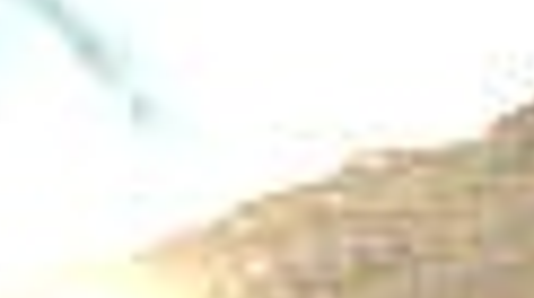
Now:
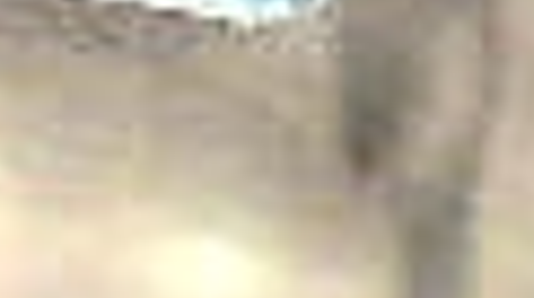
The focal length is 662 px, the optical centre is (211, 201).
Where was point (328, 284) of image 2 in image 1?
out of view
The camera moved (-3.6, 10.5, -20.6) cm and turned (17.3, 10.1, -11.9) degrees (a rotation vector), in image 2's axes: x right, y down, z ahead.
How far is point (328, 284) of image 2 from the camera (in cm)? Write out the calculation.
Same point in image 1: out of view, so can't triangulate
Depth ≈ 39.0 cm
